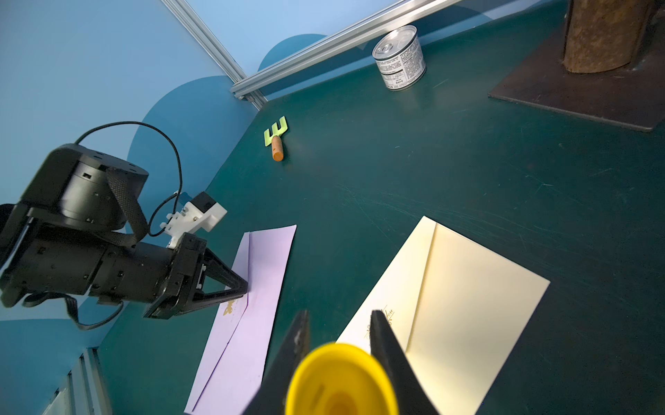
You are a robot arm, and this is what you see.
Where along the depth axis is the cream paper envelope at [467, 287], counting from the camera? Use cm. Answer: 20.4
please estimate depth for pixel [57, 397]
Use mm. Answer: 446
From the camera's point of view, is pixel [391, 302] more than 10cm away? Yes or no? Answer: yes
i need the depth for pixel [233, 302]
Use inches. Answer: 13.6
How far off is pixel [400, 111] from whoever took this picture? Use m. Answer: 0.392
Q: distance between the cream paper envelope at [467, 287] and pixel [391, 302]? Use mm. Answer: 69
